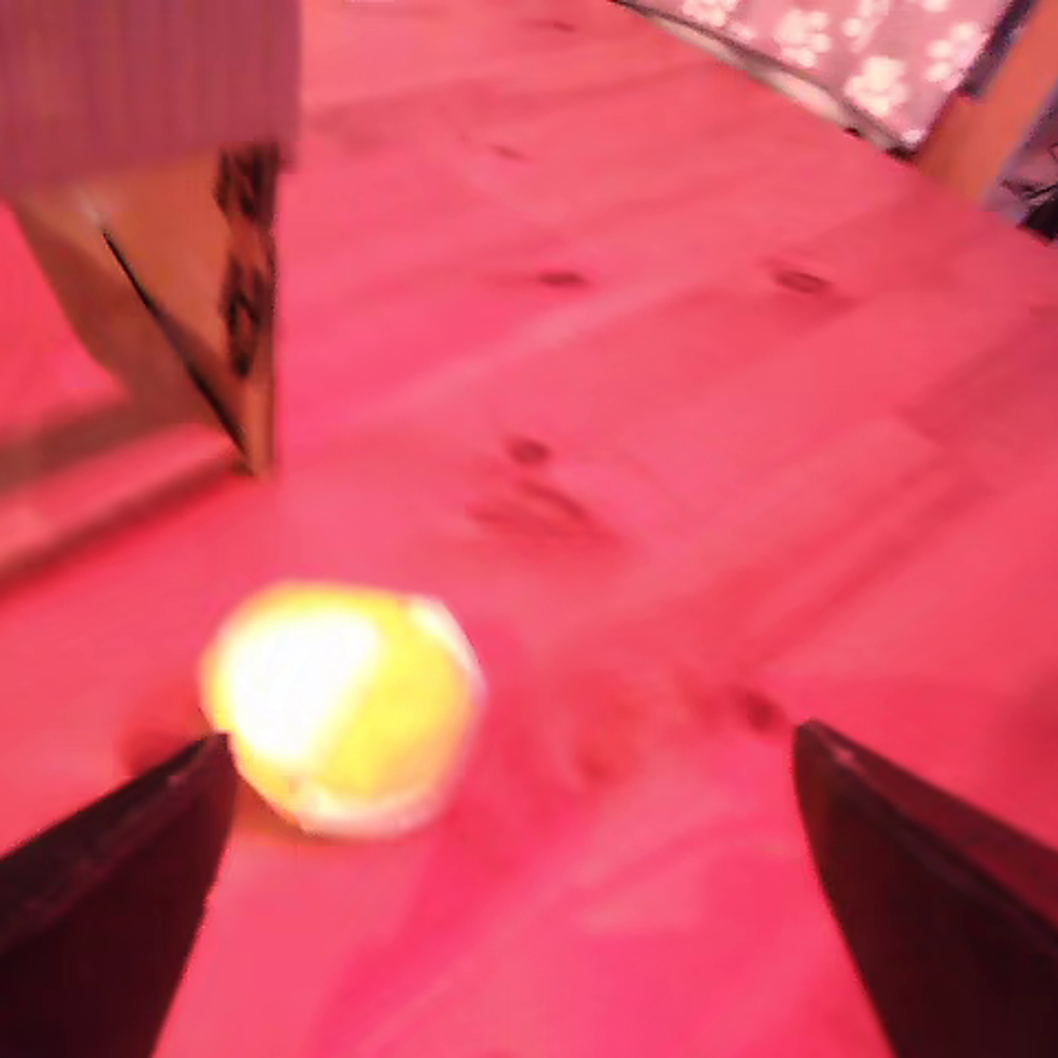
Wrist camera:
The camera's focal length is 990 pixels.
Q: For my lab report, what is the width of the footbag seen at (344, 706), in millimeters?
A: 62 mm.
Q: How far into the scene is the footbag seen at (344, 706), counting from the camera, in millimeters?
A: 215 mm.
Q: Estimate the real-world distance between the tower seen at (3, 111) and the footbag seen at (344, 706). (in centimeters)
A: 13.3 cm.
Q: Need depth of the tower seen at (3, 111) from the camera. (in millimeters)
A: 183 mm.
